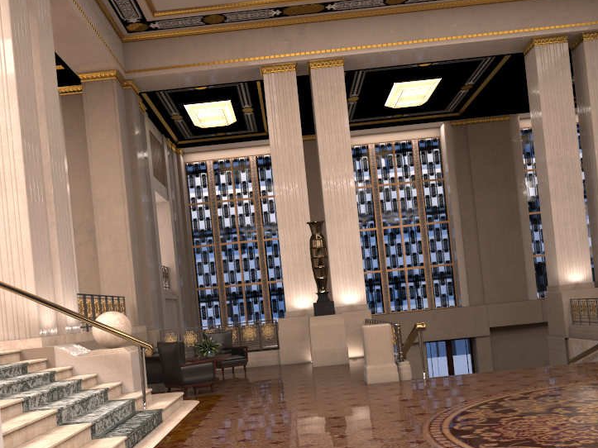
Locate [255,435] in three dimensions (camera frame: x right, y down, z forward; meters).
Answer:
(-0.41, 1.97, 6.66)

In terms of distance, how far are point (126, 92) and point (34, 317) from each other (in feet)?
26.3

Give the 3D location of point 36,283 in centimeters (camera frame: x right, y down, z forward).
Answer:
(-330, 74, 905)

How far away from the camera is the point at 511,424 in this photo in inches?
239

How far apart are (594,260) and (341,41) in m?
7.26

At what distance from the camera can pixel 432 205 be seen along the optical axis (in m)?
23.1

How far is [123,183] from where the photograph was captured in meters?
14.9

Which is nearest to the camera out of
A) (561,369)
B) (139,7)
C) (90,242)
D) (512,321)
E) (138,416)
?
(138,416)

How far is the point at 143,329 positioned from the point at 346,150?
18.8 ft

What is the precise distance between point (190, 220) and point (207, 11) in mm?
9062

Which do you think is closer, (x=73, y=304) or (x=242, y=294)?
(x=73, y=304)

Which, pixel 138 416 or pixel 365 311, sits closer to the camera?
pixel 138 416

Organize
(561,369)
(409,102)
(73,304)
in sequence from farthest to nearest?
1. (409,102)
2. (73,304)
3. (561,369)

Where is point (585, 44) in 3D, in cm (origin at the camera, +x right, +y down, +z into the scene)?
(603, -376, 1604)

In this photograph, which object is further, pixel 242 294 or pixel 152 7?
pixel 242 294

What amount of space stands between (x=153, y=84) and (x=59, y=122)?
5651 millimetres

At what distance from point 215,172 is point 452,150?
7.32 meters

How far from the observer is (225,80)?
16603mm

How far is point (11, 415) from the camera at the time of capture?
20.0 feet

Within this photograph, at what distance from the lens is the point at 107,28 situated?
1454cm

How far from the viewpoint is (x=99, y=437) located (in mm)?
6401

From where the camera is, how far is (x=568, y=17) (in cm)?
1594

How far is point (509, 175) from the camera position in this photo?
22523mm
